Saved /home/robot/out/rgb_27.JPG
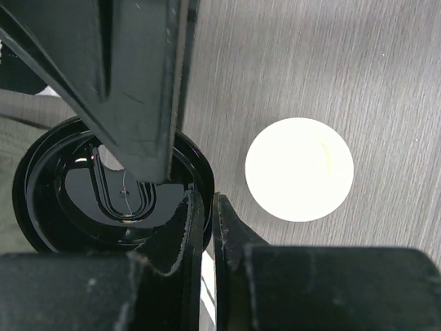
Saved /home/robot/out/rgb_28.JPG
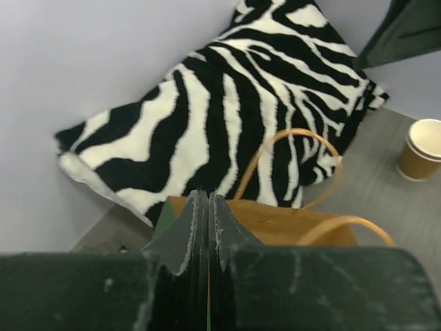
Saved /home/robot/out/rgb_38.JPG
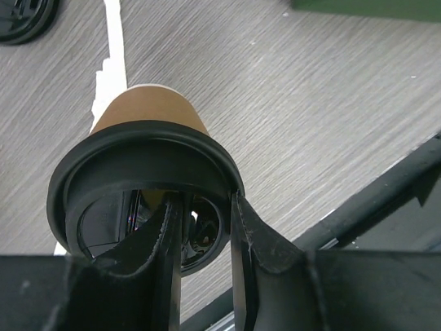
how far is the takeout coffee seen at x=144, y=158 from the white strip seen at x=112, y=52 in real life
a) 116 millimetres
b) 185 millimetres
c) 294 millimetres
b
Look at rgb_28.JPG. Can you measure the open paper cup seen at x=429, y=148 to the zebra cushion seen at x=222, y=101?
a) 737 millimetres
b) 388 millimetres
b
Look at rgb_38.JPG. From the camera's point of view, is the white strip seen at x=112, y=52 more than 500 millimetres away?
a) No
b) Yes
a
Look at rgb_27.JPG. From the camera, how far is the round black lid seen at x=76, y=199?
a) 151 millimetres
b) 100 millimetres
a
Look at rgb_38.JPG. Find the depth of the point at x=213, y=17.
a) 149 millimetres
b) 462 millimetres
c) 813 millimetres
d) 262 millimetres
d
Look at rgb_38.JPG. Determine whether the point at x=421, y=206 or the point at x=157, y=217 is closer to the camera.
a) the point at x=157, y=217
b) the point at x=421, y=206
a
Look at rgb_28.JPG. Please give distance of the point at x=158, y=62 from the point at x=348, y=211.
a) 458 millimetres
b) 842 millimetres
a
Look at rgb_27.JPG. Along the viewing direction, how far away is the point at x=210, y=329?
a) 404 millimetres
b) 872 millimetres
a
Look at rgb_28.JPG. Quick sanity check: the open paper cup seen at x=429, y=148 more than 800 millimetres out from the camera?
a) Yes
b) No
b
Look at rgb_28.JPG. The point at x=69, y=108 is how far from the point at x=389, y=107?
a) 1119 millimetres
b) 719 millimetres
b
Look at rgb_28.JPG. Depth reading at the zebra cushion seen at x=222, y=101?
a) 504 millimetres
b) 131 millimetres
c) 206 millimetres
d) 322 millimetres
a
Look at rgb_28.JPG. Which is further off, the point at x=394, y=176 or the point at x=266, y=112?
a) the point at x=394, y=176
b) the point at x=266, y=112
a
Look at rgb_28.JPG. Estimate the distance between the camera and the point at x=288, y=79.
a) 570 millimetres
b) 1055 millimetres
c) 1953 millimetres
a
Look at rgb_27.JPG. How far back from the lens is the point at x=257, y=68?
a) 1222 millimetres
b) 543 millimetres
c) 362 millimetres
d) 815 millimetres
c
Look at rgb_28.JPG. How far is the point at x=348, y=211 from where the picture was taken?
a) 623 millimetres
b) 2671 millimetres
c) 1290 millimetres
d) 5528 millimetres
a
